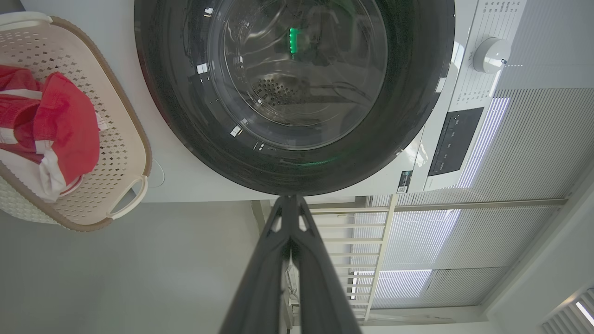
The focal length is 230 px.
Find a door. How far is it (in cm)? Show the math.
Pixel: (409, 116)
Edges: (152, 97), (437, 97)
Apparent span = 437 - 152 = 285 px
Physical span ≈ 46.6 cm
Depth = focal length * physical span / apparent span = 230 * 46.6 / 285 = 37.6 cm
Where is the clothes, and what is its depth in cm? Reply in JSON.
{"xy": [69, 125], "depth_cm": 30.9}
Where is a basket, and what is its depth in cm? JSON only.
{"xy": [135, 135], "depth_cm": 44.5}
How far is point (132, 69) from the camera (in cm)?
38.8
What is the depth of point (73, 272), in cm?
40.3
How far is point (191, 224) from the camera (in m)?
0.82
